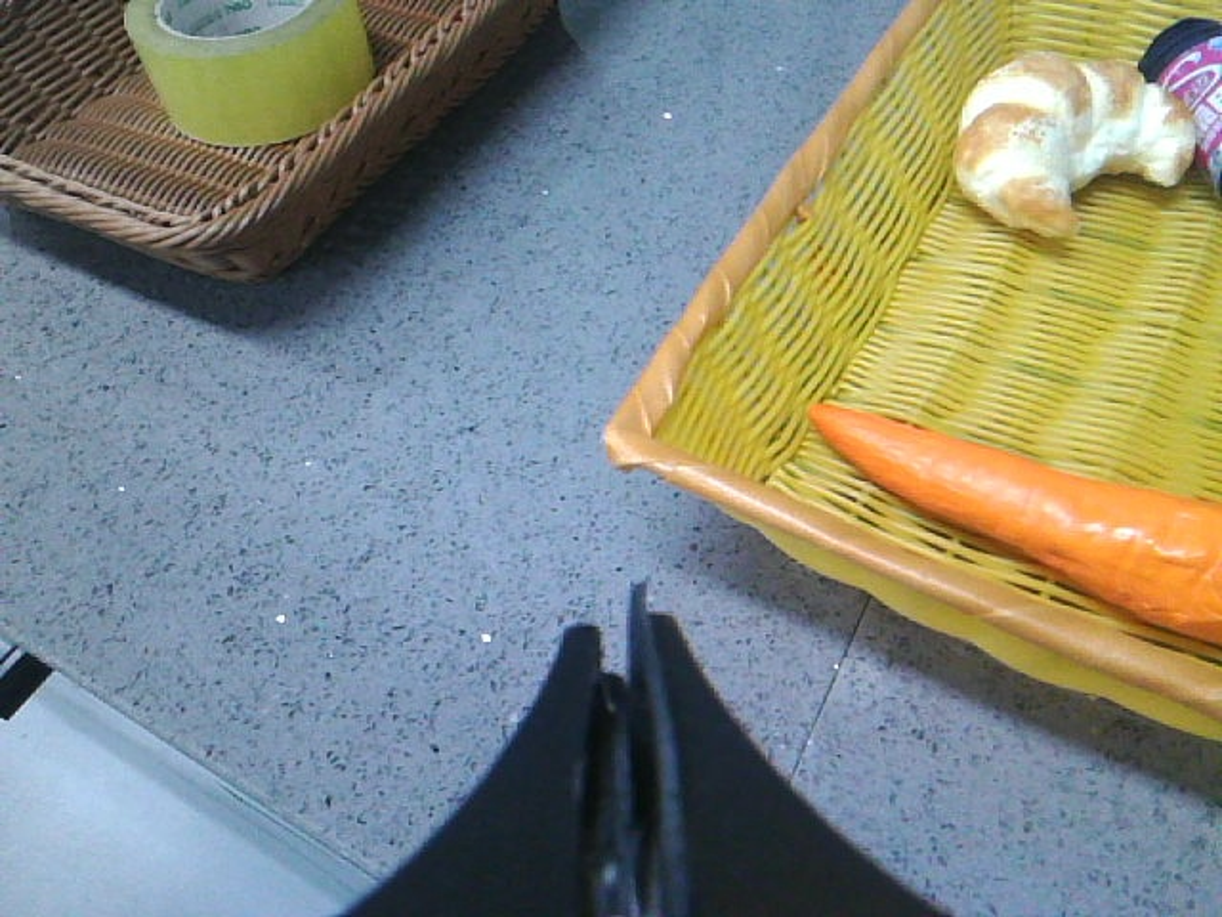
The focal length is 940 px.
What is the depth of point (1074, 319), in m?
0.381
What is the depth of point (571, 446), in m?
0.367
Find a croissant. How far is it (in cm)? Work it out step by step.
Position in the image: (1070, 121)
Edge pixels: (958, 131), (1191, 165)
Span in pixels = sqrt((1191 - 958)**2 + (165 - 131)**2) = 235 px
Physical span ~ 9.5 cm
Depth = focal length * physical span / span in pixels = 940 * 9.5 / 235 = 38.0 cm
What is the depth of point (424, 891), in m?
0.064
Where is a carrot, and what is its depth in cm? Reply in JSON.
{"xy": [1033, 505], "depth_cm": 28.8}
